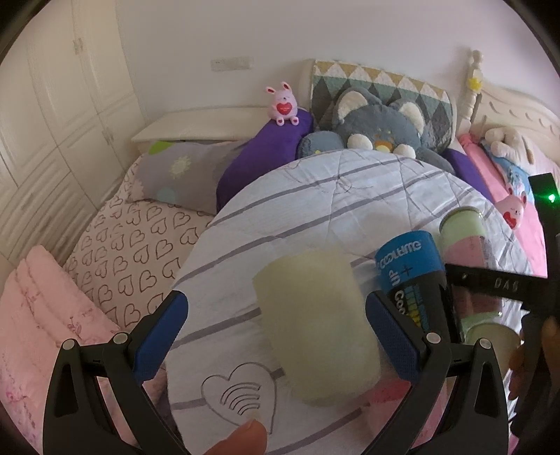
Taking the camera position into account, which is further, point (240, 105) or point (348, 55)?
point (240, 105)

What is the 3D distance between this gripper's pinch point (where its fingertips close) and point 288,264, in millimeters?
17

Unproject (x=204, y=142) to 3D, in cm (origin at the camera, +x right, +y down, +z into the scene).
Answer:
(-35.9, -43.9, 99.1)

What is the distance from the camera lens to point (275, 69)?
36.76 inches

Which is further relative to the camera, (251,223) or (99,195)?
(99,195)

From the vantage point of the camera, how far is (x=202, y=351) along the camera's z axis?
162 millimetres

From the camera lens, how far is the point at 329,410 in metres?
0.125

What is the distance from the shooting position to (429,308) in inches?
4.83

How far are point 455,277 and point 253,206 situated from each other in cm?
24.1

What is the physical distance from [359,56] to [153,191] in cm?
120.0

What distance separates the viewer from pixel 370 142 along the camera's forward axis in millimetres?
693

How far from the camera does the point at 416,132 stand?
64.8 centimetres

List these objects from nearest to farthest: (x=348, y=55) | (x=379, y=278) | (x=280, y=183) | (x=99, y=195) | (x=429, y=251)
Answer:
(x=429, y=251) < (x=379, y=278) < (x=280, y=183) < (x=348, y=55) < (x=99, y=195)

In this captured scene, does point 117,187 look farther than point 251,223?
Yes

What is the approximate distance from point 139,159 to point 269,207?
3.998ft

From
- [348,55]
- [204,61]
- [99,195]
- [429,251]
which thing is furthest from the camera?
[99,195]

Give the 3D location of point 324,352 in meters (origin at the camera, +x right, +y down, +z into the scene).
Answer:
(0.029, 0.073, 0.111)

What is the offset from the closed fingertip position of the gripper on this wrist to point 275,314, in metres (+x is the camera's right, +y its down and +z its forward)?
(0.000, 0.021, 0.003)

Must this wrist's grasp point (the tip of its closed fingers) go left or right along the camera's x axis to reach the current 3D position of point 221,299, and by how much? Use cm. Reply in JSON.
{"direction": "left", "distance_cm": 5.1}

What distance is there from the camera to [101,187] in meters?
1.239

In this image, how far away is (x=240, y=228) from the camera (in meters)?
0.250

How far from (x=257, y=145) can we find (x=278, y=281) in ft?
1.920

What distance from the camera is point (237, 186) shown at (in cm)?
55.3

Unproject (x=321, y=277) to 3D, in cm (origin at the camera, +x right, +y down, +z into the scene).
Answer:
(2.9, 3.0, 13.2)

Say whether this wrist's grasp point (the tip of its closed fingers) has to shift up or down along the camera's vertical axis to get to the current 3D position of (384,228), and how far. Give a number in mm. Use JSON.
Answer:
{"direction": "up", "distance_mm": 37}

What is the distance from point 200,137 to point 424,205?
103.0cm

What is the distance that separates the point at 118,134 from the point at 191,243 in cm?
130.8
